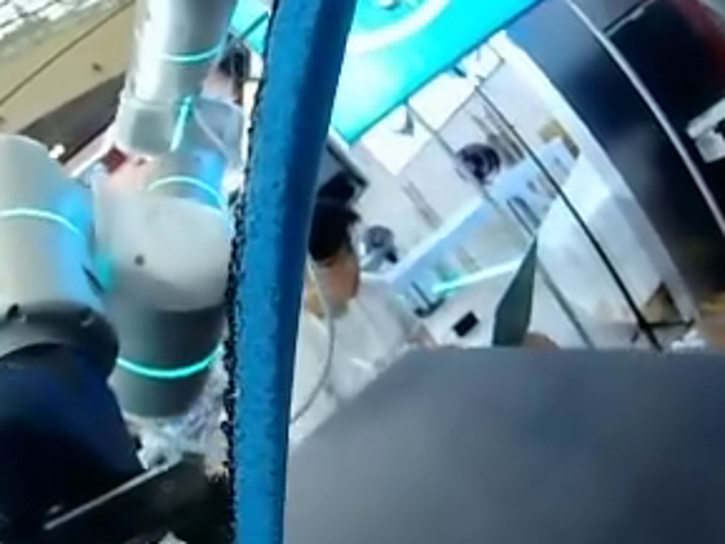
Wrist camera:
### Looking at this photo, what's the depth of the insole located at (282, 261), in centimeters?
~5.9 cm.

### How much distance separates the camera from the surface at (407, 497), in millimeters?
~469 mm.

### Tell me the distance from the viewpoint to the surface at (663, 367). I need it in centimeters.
~36.4 cm.

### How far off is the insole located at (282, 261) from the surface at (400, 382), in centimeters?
~82.7 cm.

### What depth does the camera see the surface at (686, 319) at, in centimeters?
~175.3 cm.

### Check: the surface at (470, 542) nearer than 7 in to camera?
No.

